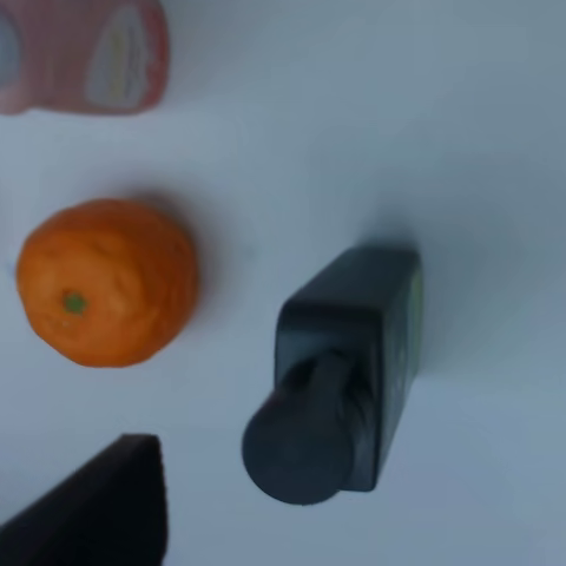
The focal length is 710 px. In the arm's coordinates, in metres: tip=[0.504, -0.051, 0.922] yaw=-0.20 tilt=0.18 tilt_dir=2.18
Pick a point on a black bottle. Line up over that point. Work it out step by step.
Black bottle: pixel (336, 377)
Going straight down, the gripper lands at: (443, 237)
Offset right in the image ≈ -0.024 m
Offset up in the image ≈ -0.015 m
Image right, in the arm's axes = (cos(yaw), sin(yaw)) = (cos(-0.20), sin(-0.20)) = (0.980, -0.199)
Image up, in the arm's axes = (-sin(yaw), cos(yaw)) = (0.199, 0.980)
Move = offset right × image right + offset up × image up = -0.024 × (0.980, -0.199) + (-0.015) × (0.199, 0.980) = (-0.027, -0.010) m
Target = tip + move = (0.504, -0.051) + (-0.027, -0.010) = (0.477, -0.061) m
Length of the move = √((-0.027)² + (-0.010)²) = 0.029 m
Lined up to begin with (within 0.02 m)? 0.029 ≥ 0.02, so no
